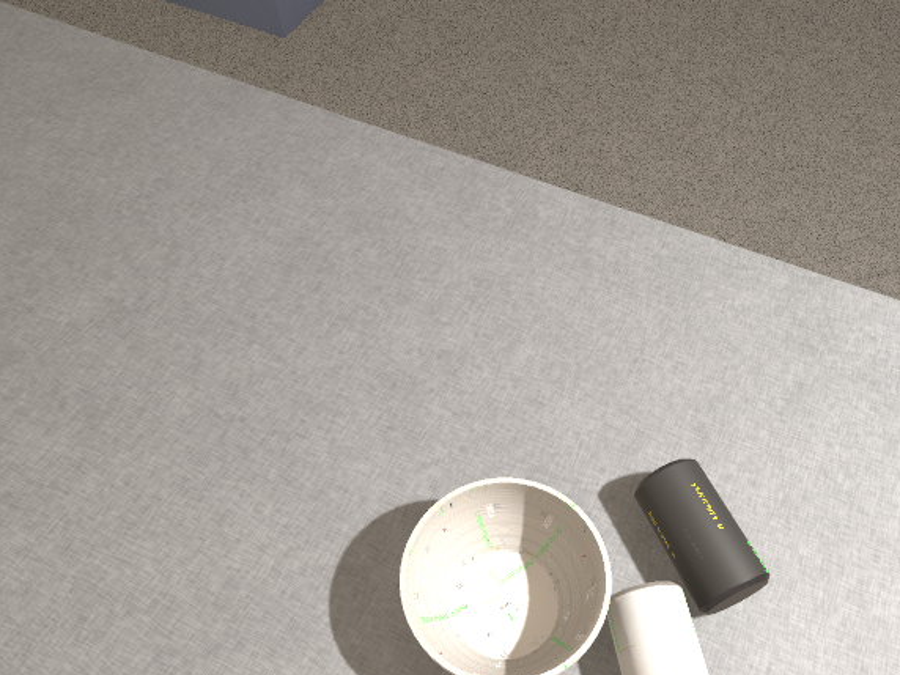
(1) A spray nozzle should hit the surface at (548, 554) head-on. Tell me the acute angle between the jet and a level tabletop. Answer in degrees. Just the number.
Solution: 36
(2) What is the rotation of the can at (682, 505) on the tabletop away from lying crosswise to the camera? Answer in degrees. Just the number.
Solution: 68
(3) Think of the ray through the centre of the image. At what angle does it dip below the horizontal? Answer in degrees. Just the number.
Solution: 54
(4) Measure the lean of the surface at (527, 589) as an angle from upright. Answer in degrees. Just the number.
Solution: 90
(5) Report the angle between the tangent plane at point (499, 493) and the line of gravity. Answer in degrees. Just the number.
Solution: 8
